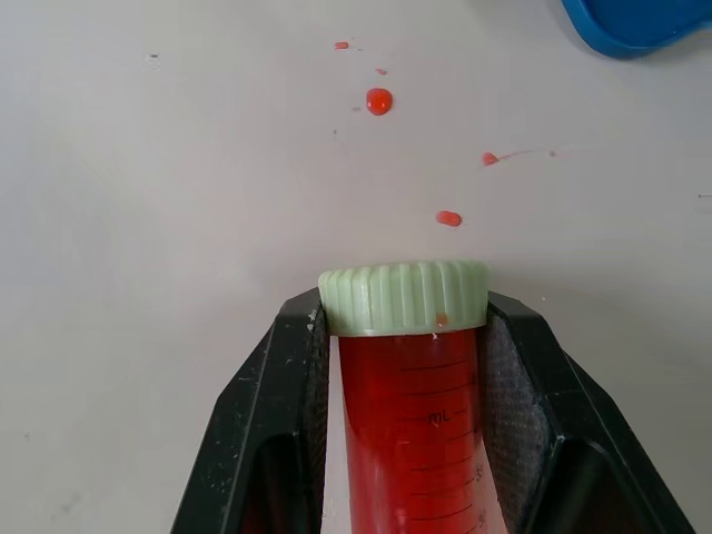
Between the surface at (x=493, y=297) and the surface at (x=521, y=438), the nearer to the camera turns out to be the surface at (x=521, y=438).
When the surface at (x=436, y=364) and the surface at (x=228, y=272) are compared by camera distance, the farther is the surface at (x=228, y=272).
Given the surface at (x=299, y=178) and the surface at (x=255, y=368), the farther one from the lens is the surface at (x=299, y=178).
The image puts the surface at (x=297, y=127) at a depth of 109 mm.
